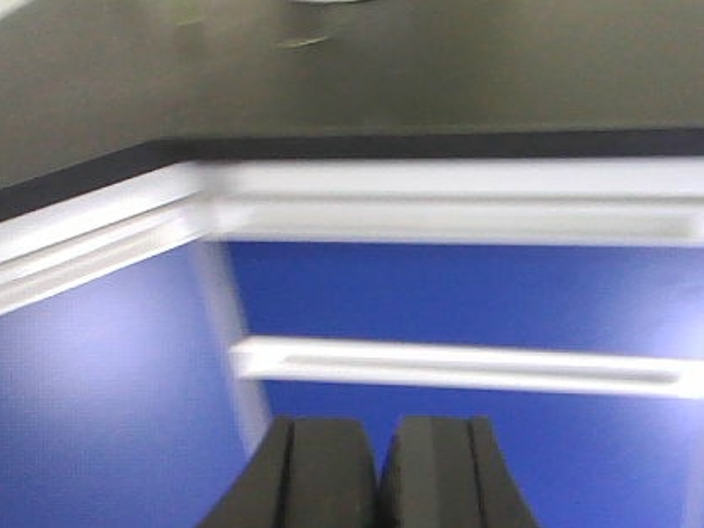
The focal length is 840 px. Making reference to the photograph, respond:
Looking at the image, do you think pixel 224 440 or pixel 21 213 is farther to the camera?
pixel 224 440

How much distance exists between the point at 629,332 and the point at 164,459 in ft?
1.26

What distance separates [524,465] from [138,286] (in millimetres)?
342

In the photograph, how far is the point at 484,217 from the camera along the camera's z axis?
57.4cm

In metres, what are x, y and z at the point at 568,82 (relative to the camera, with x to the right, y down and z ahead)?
(0.147, -0.123, 0.565)

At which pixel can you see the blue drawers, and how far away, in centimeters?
(457, 302), 61.8 centimeters

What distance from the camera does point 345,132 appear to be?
0.56 m

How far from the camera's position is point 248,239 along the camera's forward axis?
2.122 ft

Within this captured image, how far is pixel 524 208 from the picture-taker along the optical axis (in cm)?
56.4

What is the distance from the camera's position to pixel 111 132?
0.60 metres

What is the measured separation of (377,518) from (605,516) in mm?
667

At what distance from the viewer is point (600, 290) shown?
0.59 metres

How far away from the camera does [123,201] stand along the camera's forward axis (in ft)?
1.96

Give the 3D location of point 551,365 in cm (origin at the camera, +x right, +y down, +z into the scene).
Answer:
(14.7, 7.5, 61.7)

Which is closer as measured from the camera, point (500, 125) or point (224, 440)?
point (500, 125)

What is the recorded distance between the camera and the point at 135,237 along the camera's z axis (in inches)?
24.38

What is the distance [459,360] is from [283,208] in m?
0.17
